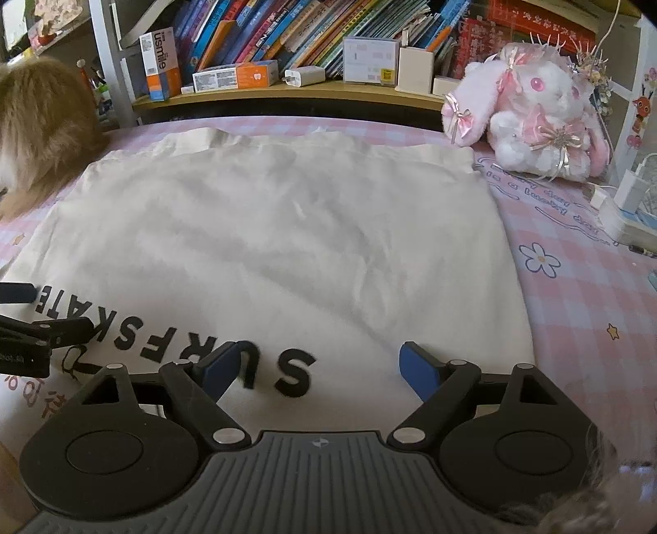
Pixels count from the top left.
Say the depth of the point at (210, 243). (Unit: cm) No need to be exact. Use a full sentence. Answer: Looking through the camera, the point at (210, 243) is about 22 cm away.
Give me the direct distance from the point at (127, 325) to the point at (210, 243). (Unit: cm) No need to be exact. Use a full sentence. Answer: The segment joining the point at (127, 325) and the point at (210, 243) has a length of 9 cm.
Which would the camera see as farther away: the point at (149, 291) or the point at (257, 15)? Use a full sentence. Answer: Seen from the camera, of the point at (149, 291) and the point at (257, 15) the further one is the point at (257, 15).
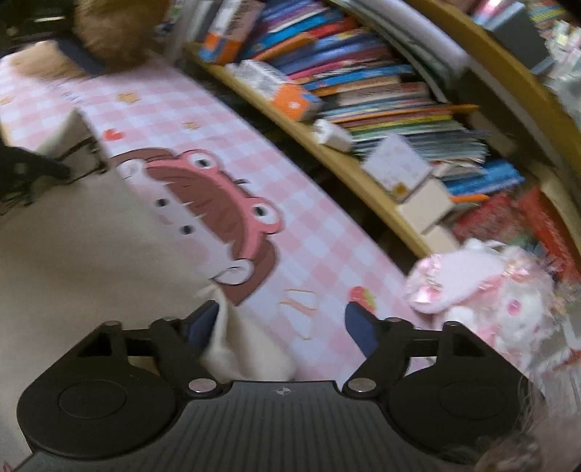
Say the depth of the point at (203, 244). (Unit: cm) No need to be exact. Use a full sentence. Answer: Looking through the camera, the point at (203, 244) is about 22 cm away.
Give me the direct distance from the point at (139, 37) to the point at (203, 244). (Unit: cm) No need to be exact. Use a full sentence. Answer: The segment joining the point at (139, 37) and the point at (203, 244) has a length of 42 cm.
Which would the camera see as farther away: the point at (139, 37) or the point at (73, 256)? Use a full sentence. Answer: Seen from the camera, of the point at (139, 37) and the point at (73, 256) the further one is the point at (139, 37).
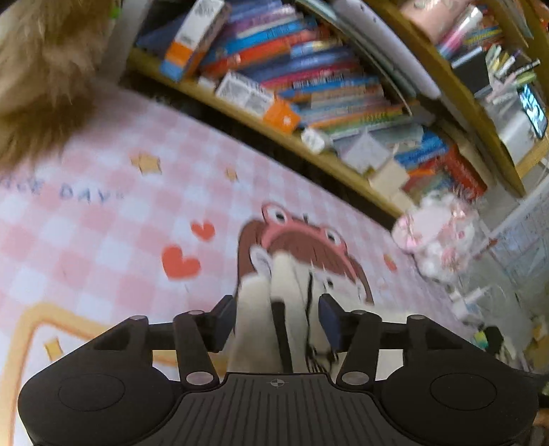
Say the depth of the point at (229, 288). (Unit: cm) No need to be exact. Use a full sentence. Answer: Looking through the camera, the point at (229, 288) is about 21 cm away.
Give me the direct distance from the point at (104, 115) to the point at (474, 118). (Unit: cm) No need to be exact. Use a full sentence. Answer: The segment joining the point at (104, 115) and the point at (474, 118) has a length of 64 cm.
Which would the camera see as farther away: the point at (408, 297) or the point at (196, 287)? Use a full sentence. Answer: Seen from the camera, of the point at (408, 297) and the point at (196, 287) the further one is the point at (408, 297).
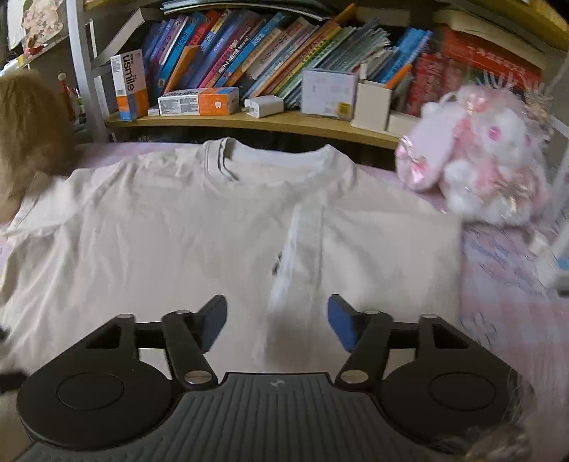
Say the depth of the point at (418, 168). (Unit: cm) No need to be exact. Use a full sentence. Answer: Looking through the camera, the point at (418, 168) is about 29 cm away.
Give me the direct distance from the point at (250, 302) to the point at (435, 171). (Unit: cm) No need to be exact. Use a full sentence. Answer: The segment joining the point at (250, 302) and the point at (435, 171) has a length of 26 cm.
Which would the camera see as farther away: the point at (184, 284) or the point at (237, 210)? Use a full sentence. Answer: Seen from the camera, of the point at (184, 284) and the point at (237, 210) the further one is the point at (237, 210).
